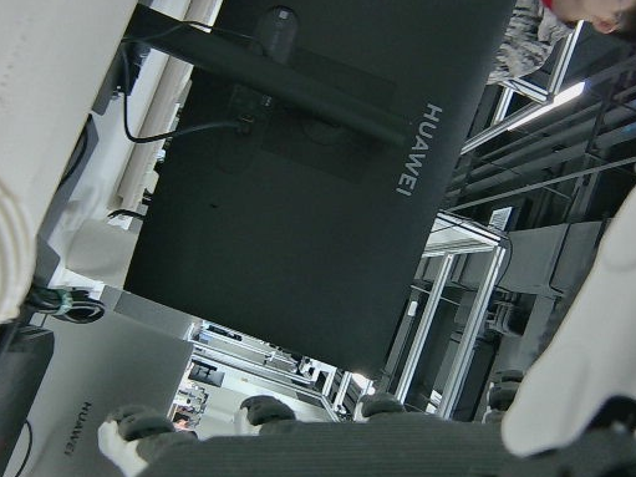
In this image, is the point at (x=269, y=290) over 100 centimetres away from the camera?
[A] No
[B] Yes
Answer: A
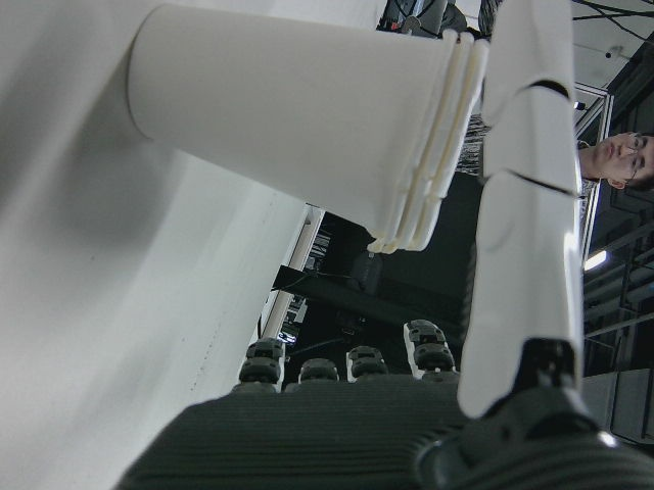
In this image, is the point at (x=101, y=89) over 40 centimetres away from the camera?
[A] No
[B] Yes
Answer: A
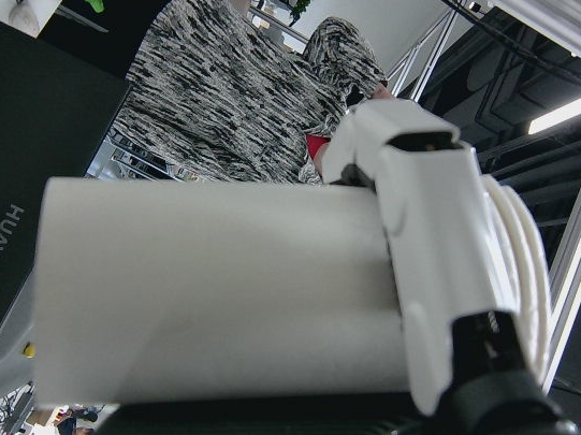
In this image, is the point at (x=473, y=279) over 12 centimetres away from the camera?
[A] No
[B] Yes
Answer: A
